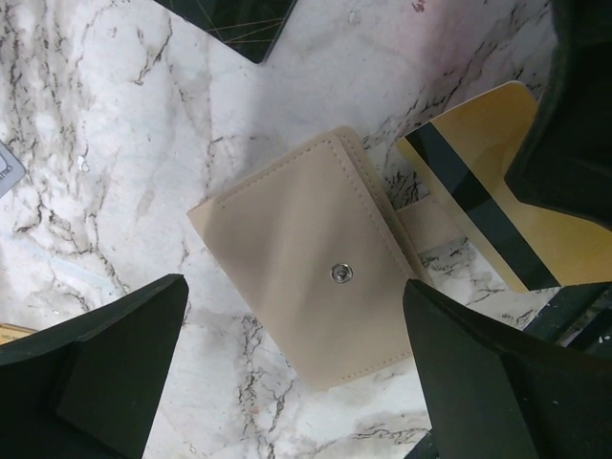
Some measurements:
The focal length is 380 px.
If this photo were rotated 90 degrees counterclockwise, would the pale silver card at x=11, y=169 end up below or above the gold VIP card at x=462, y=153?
Below
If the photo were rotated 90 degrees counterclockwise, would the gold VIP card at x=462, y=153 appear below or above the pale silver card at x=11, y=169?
Above
